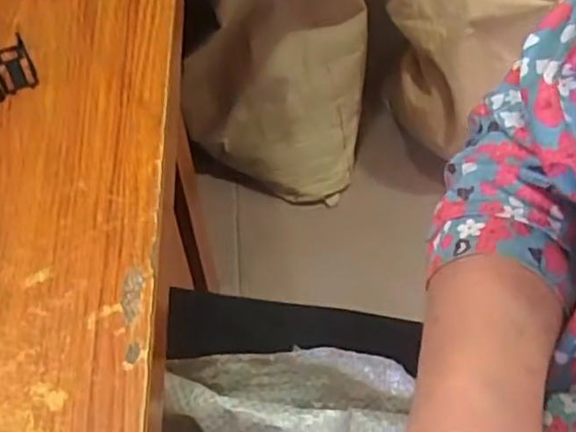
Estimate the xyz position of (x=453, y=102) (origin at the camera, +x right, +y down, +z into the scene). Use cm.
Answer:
(24.0, -16.4, 94.9)

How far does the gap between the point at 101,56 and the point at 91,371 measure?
191 millimetres

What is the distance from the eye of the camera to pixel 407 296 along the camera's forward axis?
35.46 inches

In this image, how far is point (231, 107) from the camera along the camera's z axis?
40.81 inches

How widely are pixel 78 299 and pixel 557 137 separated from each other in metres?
0.21

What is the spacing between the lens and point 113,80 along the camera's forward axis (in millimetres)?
362

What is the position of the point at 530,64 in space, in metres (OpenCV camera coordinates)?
(0.109, -0.068, 0.294)

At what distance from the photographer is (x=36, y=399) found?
9.99 inches

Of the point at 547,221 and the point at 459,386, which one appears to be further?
the point at 547,221

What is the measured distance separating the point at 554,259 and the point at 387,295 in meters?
0.63

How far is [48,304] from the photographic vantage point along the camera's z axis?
0.918 ft

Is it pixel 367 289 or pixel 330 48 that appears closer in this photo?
pixel 367 289

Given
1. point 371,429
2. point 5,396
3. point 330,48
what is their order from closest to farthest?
point 5,396 < point 371,429 < point 330,48

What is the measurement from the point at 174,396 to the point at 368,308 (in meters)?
0.57

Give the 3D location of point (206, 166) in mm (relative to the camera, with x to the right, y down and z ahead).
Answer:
(-136, -84, 1122)

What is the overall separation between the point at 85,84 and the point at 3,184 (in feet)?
0.24

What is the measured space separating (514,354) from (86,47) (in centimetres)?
28.5

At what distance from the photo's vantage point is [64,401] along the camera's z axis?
0.25 meters

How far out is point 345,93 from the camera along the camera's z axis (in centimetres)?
104.7

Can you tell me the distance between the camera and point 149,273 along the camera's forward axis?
28.6cm

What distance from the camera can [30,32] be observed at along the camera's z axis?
0.39m

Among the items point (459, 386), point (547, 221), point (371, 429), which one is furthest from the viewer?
point (371, 429)
